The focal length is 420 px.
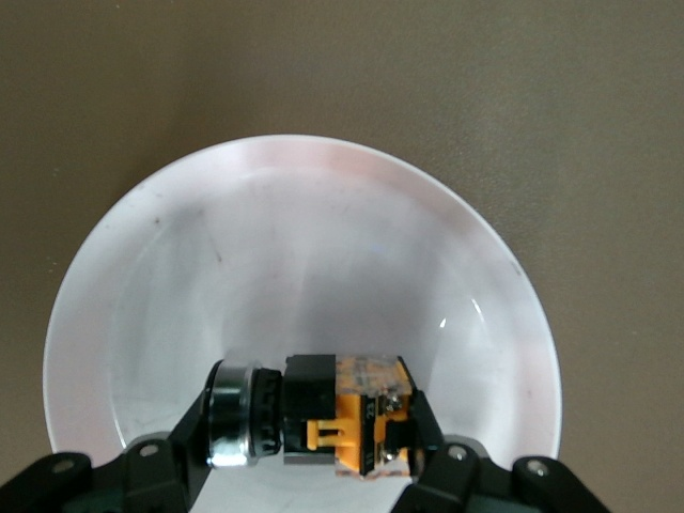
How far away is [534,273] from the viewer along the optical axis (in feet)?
0.50

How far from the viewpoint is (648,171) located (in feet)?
0.48

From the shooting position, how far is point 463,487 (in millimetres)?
97

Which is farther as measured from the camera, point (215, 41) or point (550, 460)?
point (215, 41)

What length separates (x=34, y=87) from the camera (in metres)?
0.17

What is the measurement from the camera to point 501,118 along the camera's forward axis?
0.493ft

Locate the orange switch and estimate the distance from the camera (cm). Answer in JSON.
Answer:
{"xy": [322, 418], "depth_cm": 12.3}

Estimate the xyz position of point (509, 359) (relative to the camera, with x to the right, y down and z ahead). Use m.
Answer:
(0.059, 0.036, 0.147)

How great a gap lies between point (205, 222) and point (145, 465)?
3.41 inches

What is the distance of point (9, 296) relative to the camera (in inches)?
7.03

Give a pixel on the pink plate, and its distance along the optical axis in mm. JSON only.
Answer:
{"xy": [300, 236], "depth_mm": 158}

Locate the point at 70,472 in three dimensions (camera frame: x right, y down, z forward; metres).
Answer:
(-0.068, 0.053, 0.102)

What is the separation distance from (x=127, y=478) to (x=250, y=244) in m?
0.09

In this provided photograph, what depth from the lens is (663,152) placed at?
145 mm

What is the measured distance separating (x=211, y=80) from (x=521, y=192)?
0.414ft

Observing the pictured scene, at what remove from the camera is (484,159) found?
15.2cm

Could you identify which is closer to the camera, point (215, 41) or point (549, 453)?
point (549, 453)

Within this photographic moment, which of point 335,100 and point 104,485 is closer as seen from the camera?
point 104,485

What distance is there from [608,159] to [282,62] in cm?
12.5
